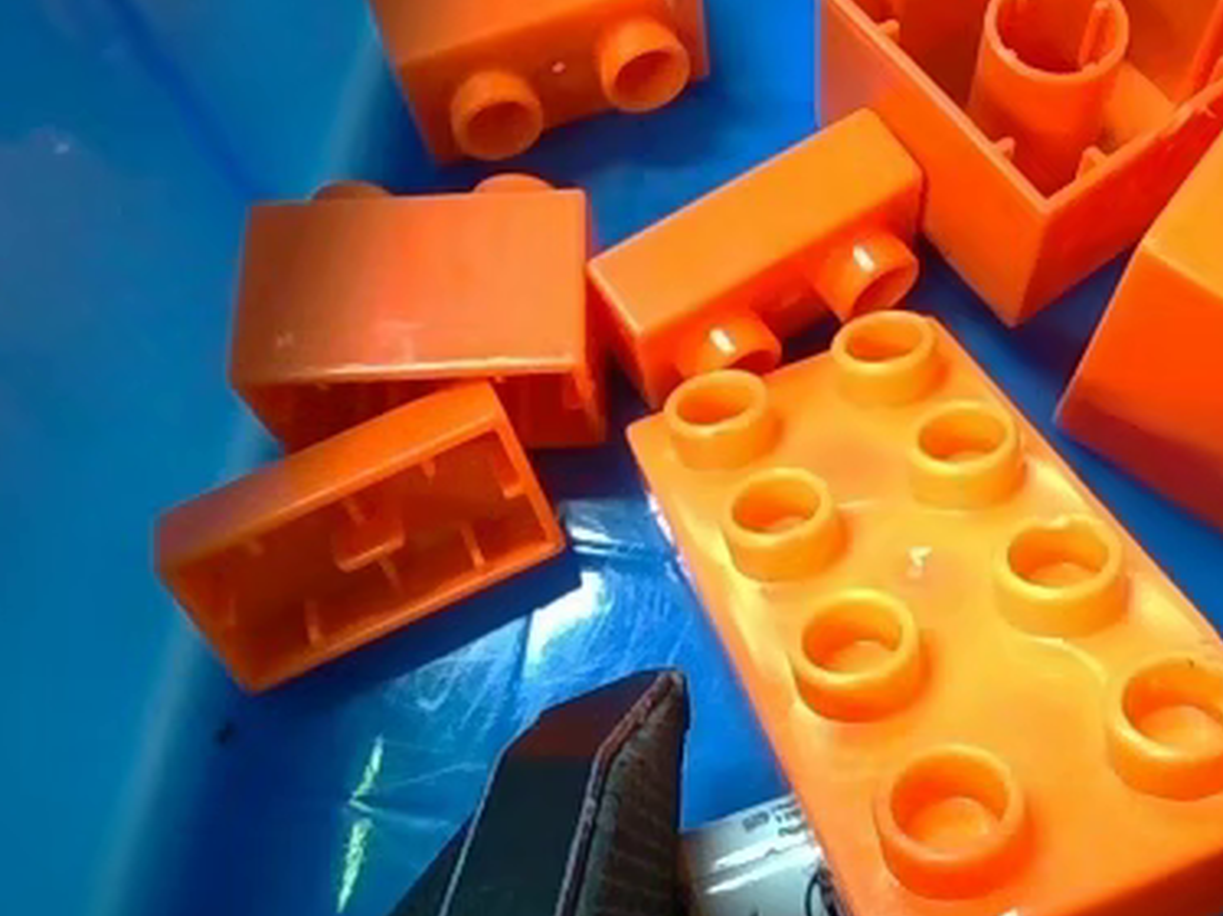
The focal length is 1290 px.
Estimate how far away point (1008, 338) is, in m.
0.13
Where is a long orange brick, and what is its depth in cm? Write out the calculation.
Pixel: (982, 704)
Endpoints: (767, 734), (1150, 557)
Size in pixels = √((1150 - 767)² + (734 - 557)²) = 422 px
Real size ≈ 3.1 cm
Distance = focal length · real size / size in pixels = 1290 · 3.1 / 422 = 9.5 cm
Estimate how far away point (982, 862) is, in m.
0.08
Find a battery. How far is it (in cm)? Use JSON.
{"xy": [773, 901], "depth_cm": 9.5}
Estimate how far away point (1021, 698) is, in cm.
8.9
